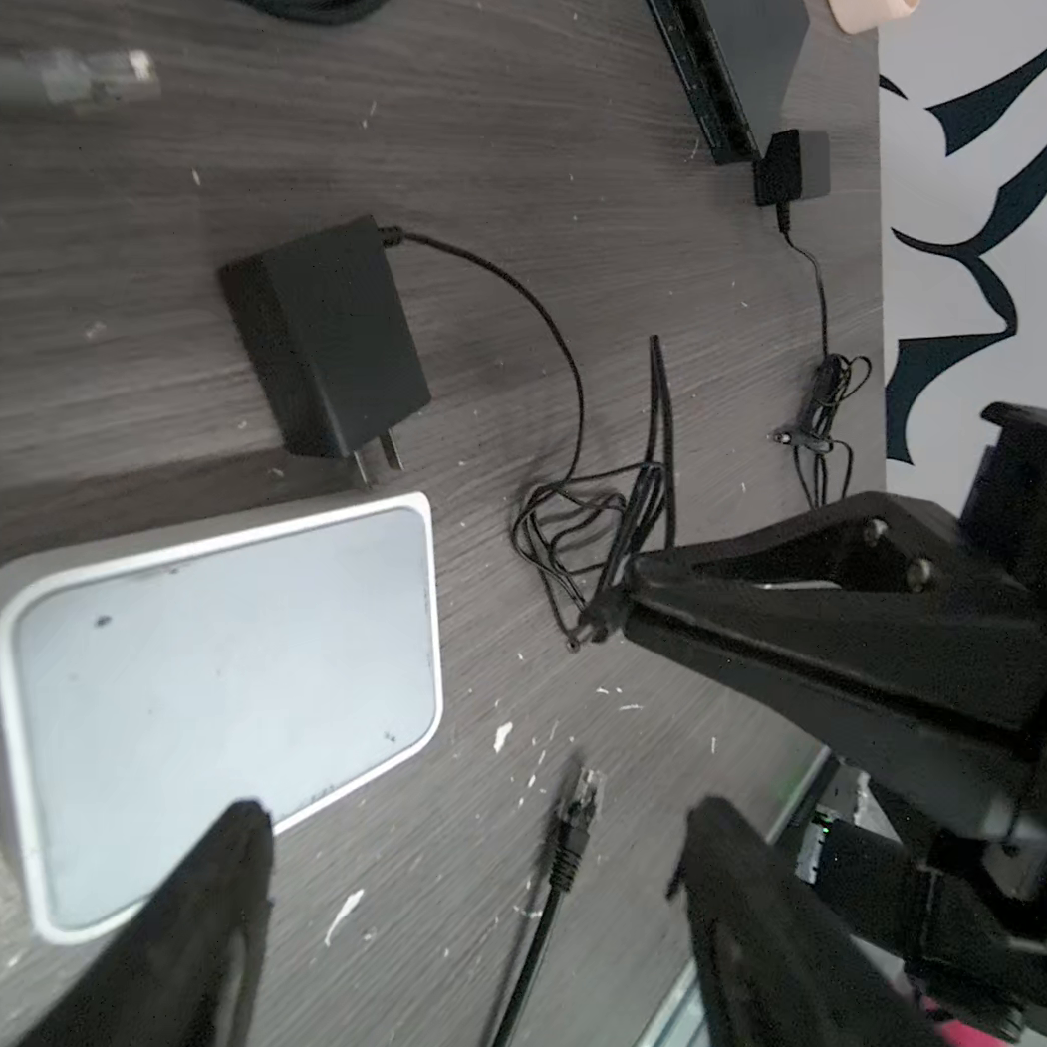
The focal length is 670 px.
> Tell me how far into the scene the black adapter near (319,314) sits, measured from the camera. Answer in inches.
6.2 in
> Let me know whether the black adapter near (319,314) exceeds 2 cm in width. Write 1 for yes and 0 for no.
1
